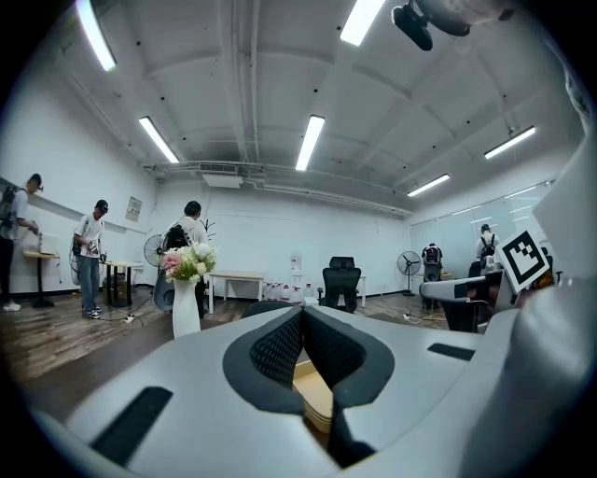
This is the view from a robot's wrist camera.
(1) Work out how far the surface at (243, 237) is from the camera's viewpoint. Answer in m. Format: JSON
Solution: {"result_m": 3.203}
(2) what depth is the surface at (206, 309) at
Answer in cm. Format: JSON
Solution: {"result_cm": 213.0}
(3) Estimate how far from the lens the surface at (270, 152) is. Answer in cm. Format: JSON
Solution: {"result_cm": 295.6}
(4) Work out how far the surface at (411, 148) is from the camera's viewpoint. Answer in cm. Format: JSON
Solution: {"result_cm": 248.3}
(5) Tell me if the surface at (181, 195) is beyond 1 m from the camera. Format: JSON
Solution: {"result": true}
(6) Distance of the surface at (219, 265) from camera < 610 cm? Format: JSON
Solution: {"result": true}
